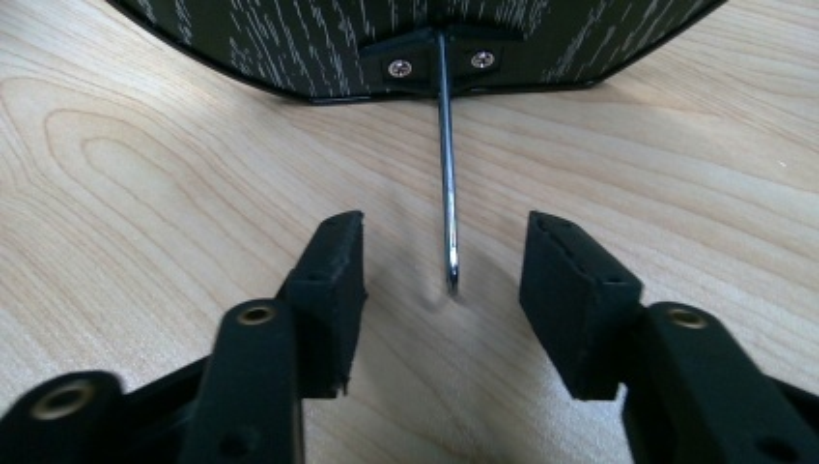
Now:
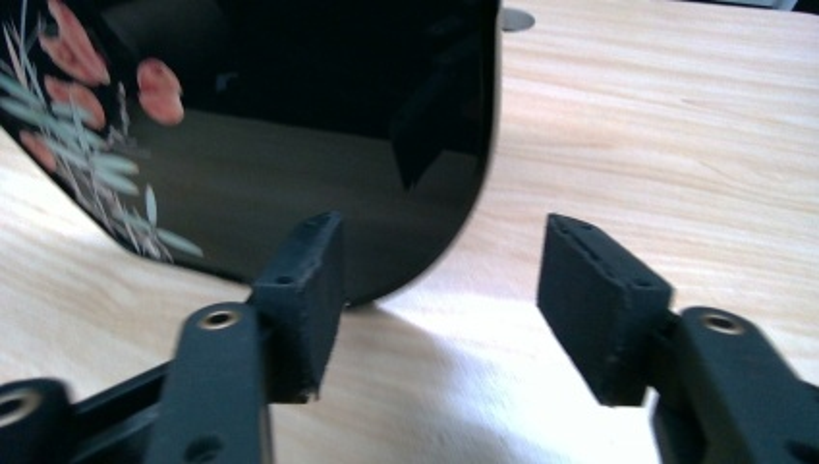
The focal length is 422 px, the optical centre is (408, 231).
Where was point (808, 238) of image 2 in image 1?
out of view
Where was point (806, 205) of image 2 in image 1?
out of view
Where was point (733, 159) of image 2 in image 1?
out of view
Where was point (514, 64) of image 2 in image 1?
out of view
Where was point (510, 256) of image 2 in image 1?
[770, 130]
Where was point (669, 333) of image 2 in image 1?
on the gripper
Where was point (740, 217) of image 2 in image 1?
out of view
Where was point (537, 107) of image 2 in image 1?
out of view
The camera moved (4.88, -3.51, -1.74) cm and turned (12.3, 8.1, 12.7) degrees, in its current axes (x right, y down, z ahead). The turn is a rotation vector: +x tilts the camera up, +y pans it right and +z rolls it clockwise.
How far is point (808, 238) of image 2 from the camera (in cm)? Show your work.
Same point in image 1: out of view, so can't triangulate
Estimated depth ≈ 17.9 cm
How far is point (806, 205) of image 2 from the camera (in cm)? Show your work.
Same point in image 1: out of view, so can't triangulate
Estimated depth ≈ 19.1 cm
